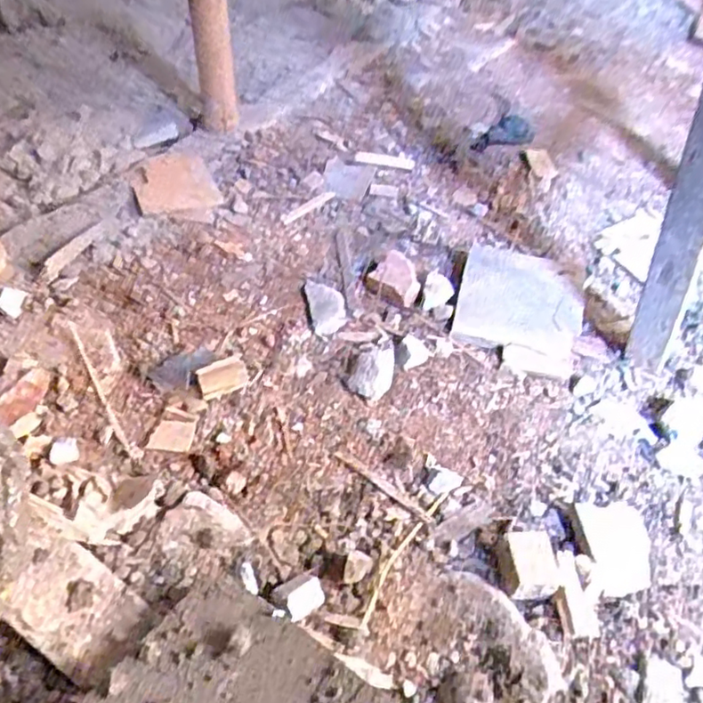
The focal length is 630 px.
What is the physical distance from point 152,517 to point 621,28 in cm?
144.6

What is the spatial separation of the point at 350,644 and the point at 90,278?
627 mm

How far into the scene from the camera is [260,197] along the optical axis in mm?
1064

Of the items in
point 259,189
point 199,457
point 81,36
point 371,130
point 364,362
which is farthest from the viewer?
point 81,36

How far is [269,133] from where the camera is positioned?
117.8cm

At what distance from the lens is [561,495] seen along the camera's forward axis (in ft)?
2.330

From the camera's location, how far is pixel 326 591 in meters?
0.622

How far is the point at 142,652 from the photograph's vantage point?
0.536 meters

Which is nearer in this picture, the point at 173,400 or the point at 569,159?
the point at 173,400

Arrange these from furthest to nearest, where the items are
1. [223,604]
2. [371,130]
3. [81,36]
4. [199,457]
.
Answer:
[81,36] > [371,130] > [199,457] > [223,604]

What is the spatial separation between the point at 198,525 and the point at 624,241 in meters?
0.777

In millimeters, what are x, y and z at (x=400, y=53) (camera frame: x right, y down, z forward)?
(110, -665, 1410)

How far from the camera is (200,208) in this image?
1034 mm

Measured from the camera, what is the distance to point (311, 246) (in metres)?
0.989

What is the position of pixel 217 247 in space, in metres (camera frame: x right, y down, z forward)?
(-0.208, -0.161, 0.978)

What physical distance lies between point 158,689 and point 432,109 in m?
1.187

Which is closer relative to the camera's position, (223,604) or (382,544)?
(223,604)

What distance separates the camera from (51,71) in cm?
131.0

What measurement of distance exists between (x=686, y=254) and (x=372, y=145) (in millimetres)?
673

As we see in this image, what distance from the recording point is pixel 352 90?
1297mm

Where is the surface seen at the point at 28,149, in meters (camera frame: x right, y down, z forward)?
(-0.551, -0.345, 1.075)

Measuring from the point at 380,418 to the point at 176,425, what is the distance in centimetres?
24.4

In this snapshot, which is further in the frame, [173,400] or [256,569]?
[173,400]
